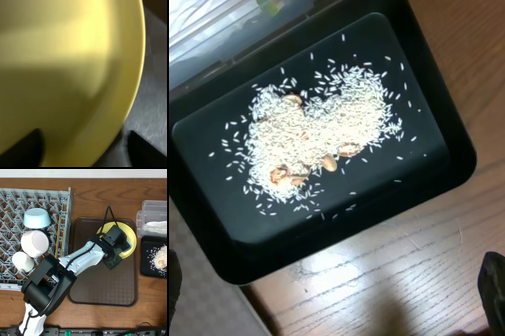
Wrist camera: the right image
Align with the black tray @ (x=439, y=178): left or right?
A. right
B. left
A

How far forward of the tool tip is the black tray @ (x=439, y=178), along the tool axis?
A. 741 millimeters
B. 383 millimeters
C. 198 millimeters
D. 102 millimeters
C

